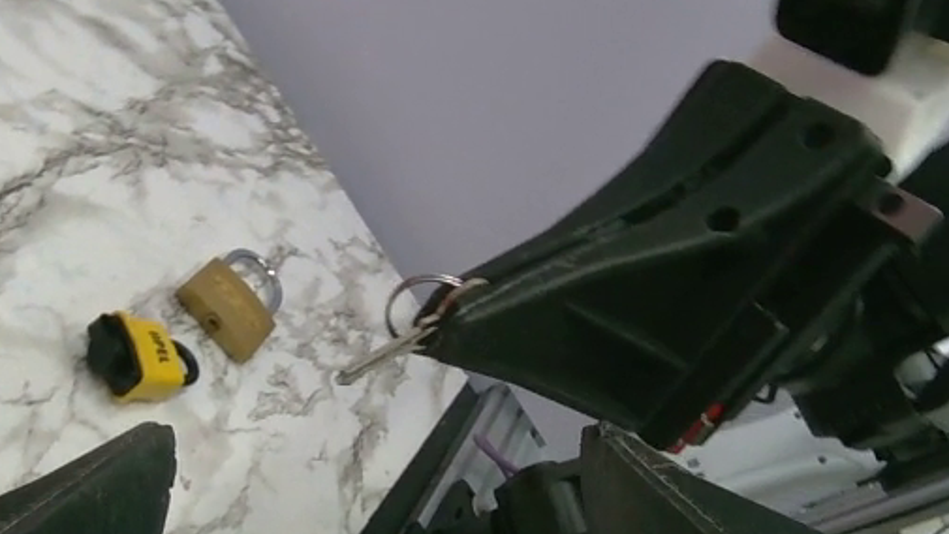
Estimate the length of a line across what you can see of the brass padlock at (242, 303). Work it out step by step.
True span ≈ 6.6 cm
Edges: (207, 263), (269, 334)
Span in pixels = √((269 − 207)² + (334 − 263)²) = 94 px
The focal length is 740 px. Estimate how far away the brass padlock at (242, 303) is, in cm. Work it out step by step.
Depth = focal length × true span ÷ span in pixels = 740 × 6.6 ÷ 94 = 52.0 cm
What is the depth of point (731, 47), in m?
0.663
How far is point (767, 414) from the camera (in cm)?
51.1
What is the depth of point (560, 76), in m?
0.715
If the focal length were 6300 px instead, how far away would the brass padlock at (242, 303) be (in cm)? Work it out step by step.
Depth = focal length × true span ÷ span in pixels = 6300 × 6.6 ÷ 94 = 442.3 cm
